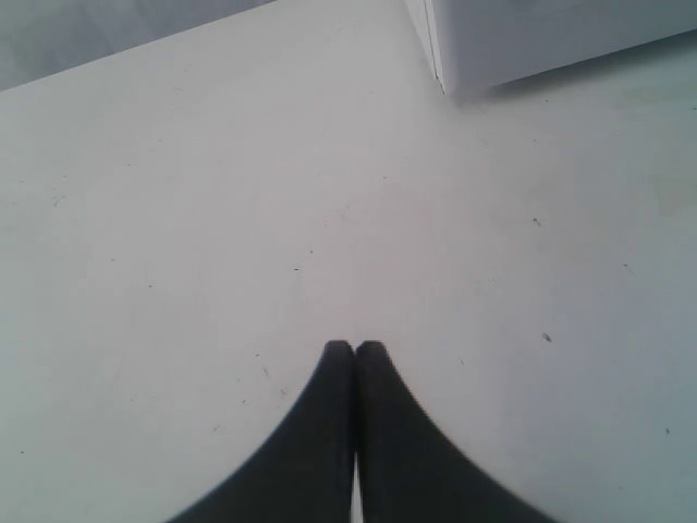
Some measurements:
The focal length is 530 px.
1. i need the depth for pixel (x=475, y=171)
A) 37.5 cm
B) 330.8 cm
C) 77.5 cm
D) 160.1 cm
A
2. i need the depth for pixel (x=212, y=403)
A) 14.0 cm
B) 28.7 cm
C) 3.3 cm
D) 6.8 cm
B
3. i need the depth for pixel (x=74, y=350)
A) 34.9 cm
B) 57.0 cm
A
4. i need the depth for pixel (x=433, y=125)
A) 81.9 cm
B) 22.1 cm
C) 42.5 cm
C
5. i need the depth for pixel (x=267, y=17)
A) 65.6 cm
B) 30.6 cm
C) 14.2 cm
A
